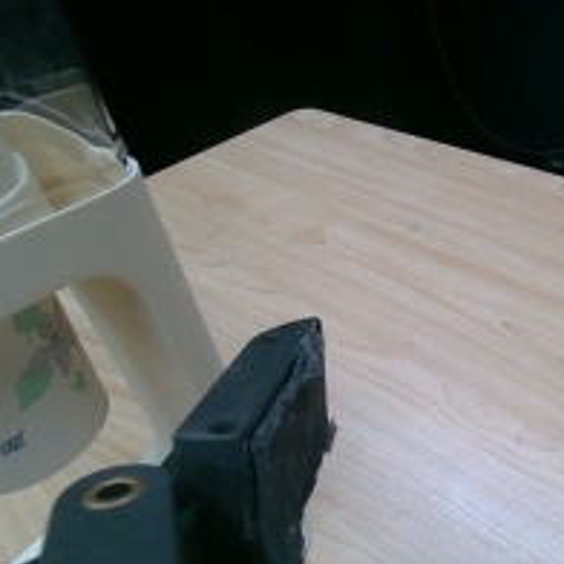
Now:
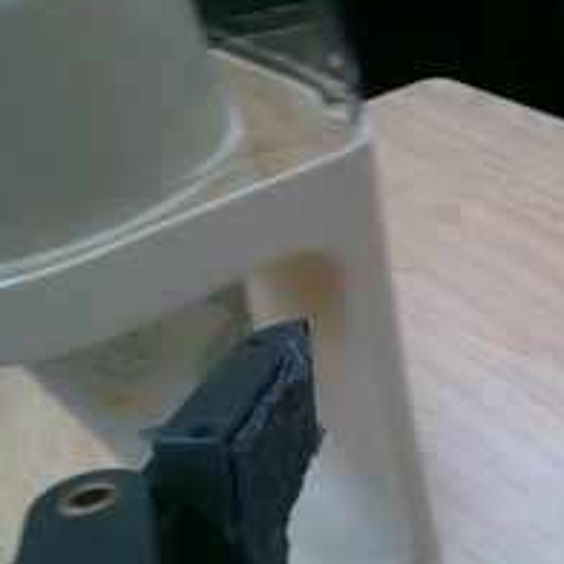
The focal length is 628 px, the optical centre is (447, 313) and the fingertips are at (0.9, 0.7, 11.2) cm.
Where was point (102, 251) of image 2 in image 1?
out of view
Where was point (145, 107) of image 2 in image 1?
out of view
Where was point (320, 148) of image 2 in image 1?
[102, 182]
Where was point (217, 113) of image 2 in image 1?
[5, 162]
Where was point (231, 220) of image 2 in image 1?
[20, 250]
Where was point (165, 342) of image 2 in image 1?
out of view
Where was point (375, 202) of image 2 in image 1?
[160, 225]
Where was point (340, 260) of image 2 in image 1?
[132, 281]
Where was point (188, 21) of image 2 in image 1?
out of view
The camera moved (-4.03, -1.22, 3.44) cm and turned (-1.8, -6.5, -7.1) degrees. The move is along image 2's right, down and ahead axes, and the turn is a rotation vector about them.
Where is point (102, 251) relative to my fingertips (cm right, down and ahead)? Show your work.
Match in image 1: out of view, so can't triangulate
Depth by eye ≈ 11.7 cm
Right of the camera = (x − centre x) × depth / focal length = (102 − 447) × 11.7 / 628 = -6.4 cm
Down from the camera = (y − centre y) × depth / focal length = (251 − 313) × 11.7 / 628 = -1.2 cm
From the fingertips = (right, down, depth) − fingertips = (-6.4, -1.2, 11.7) − (0.9, 0.7, 11.2) = (-7.3, -1.9, 0.5) cm
Would the fingertips close on that exact spot? no
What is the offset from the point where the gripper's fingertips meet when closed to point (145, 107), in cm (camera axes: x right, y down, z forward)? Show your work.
Match in image 1: out of view, so can't triangulate
Depth by eye ≈ 12.3 cm
Right of the camera = (x − centre x) × depth / focal length = (145 − 447) × 12.3 / 628 = -5.9 cm
Down from the camera = (y − centre y) × depth / focal length = (107 − 313) × 12.3 / 628 = -4.0 cm
From the fingertips = (right, down, depth) − fingertips = (-5.9, -4.0, 12.3) − (0.9, 0.7, 11.2) = (-6.8, -4.7, 1.1) cm
Would the fingertips close on that exact spot? no
